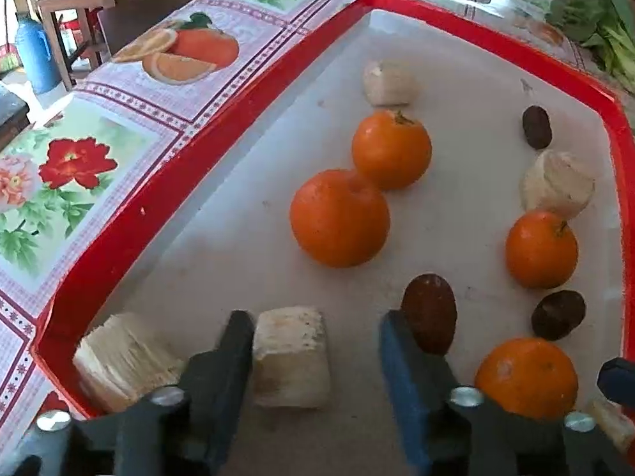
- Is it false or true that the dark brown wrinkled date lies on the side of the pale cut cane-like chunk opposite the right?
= false
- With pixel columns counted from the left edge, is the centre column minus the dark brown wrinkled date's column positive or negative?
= negative
